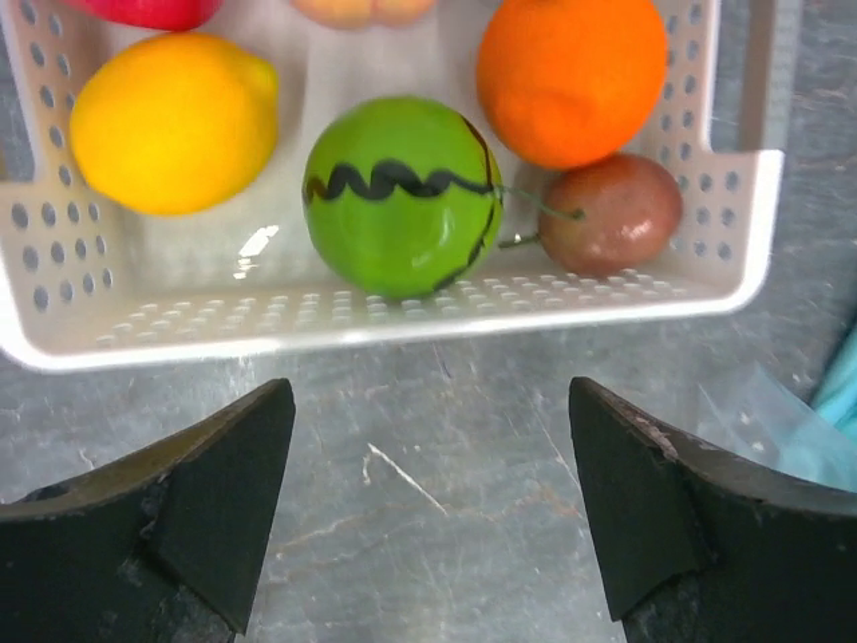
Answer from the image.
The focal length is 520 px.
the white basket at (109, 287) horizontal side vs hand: Left
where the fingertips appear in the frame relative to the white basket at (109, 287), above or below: Below
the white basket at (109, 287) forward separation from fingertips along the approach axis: 3 inches
